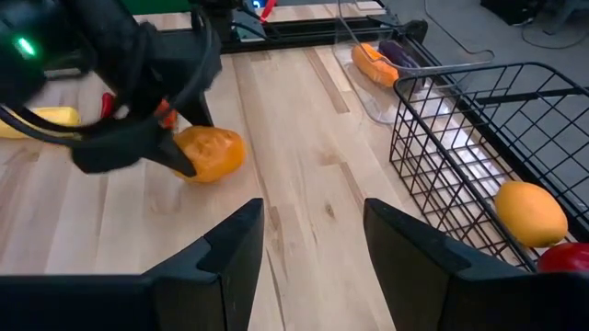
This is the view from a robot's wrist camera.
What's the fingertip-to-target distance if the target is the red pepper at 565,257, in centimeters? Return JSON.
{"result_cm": 31.1}
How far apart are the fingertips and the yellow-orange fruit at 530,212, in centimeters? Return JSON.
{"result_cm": 31.9}
